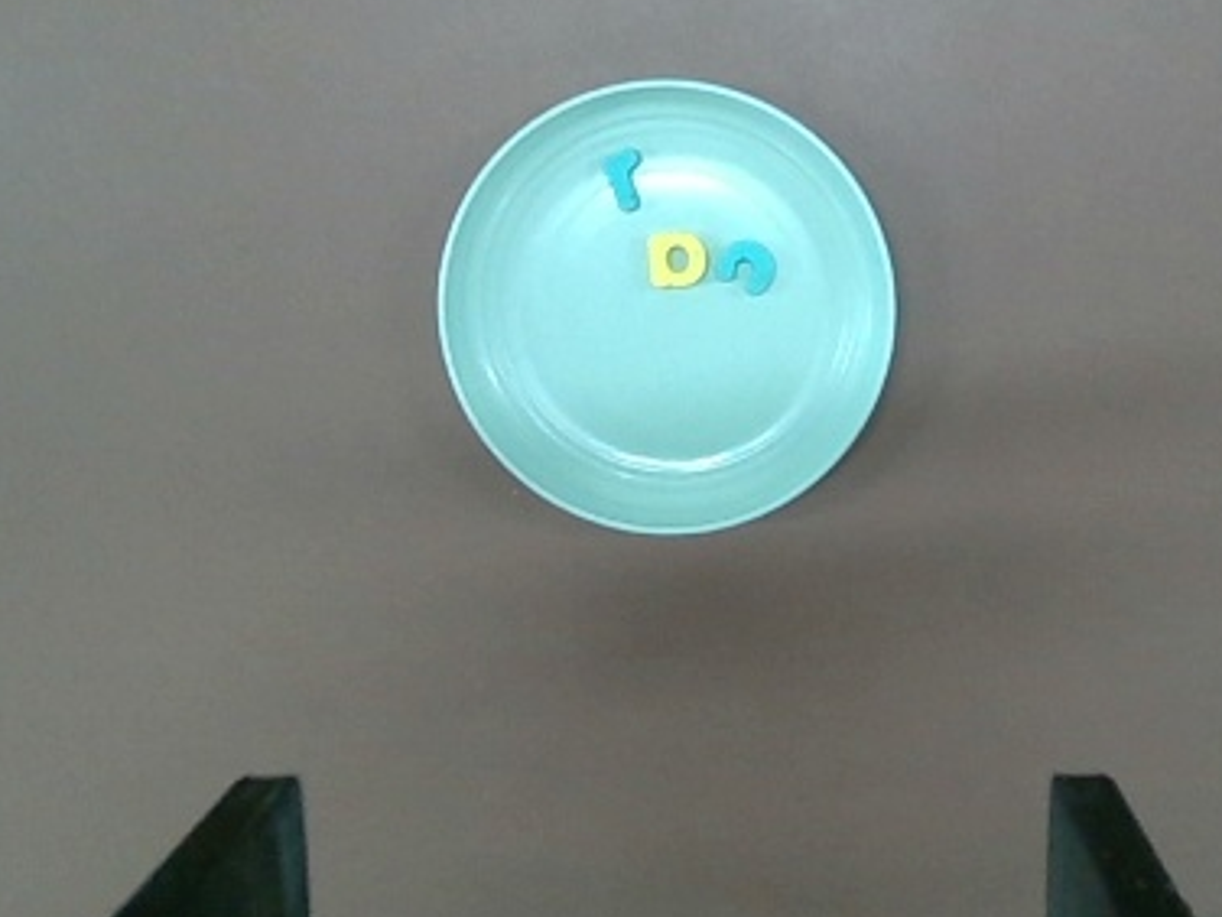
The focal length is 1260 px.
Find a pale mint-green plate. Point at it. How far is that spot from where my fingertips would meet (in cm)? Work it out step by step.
Where the fingertips would meet: at (681, 802), depth ≈ 16.4 cm
Pale mint-green plate: at (667, 411), depth ≈ 56.8 cm
Forward = object depth - fingertip depth = 56.8 - 16.4 = 40.4 cm
Right of the fingertips ≈ -3.1 cm
Down from the fingertips ≈ -2.4 cm
Straight-line distance = √(forward² + right² + down²) = √(40.4² + (-3.1)² + (-2.4)²) = 40.6 cm
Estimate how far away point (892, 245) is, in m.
0.56
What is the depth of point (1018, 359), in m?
0.57
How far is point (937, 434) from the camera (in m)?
0.57
